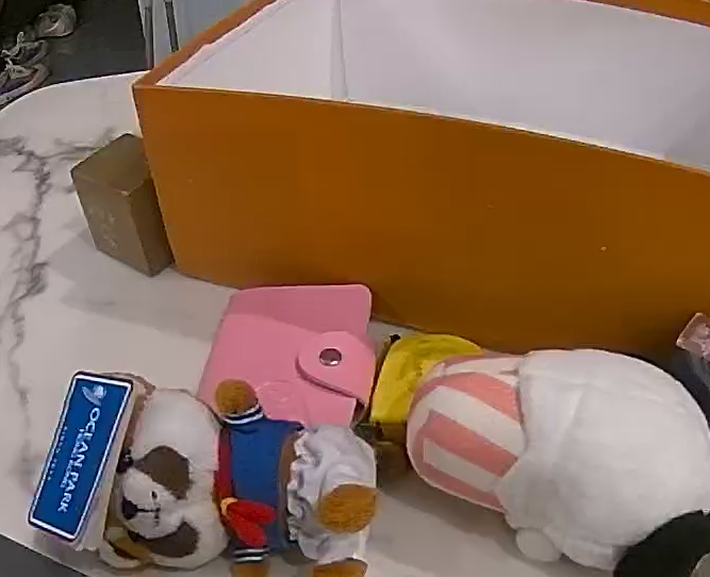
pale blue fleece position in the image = no pale blue fleece visible
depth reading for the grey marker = not visible
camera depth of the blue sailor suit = 0.271 m
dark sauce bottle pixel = can't see any dark sauce bottle
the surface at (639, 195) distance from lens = 0.286 m
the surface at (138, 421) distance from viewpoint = 0.275 m
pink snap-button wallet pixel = (295, 358)
